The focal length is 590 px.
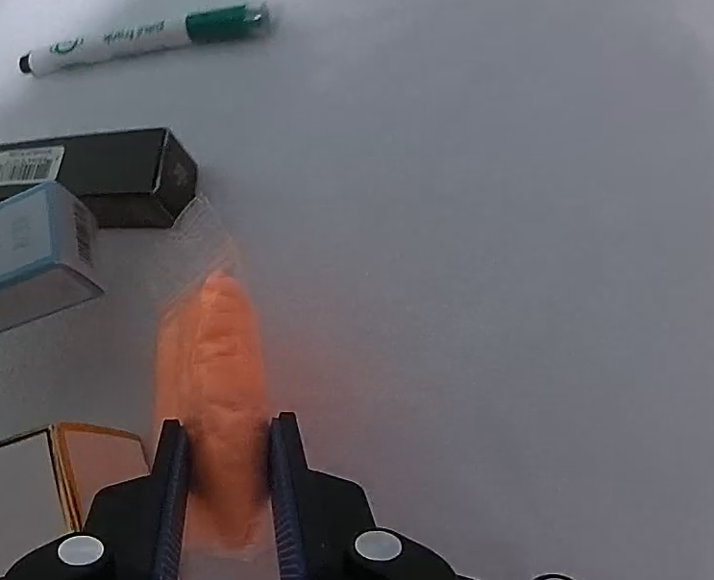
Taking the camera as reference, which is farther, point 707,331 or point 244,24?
point 244,24

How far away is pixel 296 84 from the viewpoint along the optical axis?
19.4cm

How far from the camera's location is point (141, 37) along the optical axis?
0.654 feet

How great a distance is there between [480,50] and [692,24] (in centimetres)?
9.1

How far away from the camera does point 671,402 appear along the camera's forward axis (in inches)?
5.89

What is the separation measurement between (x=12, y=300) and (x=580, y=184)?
0.17m

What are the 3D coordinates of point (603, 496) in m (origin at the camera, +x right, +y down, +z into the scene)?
(0.070, 0.055, 0.145)

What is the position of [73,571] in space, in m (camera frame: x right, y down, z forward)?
(-0.035, 0.038, 0.064)

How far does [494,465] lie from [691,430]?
0.198 ft

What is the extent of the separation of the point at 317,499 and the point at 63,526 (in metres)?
0.06

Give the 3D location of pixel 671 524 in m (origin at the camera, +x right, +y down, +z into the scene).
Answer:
(0.092, 0.064, 0.140)

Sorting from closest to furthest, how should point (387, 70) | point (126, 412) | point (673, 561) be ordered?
1. point (673, 561)
2. point (126, 412)
3. point (387, 70)

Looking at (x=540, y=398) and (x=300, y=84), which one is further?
(x=300, y=84)

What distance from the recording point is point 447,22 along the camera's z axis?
19.4cm

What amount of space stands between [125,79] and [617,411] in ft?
0.68

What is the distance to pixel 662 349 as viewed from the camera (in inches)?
6.07

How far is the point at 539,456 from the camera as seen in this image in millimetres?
151

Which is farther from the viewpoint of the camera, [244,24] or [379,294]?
[244,24]

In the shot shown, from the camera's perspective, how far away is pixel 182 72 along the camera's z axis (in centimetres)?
20.2

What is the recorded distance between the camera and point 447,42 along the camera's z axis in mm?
191

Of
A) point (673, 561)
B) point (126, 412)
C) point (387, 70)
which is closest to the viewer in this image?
point (673, 561)

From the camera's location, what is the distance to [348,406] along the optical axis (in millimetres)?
161

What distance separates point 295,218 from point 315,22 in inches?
3.13
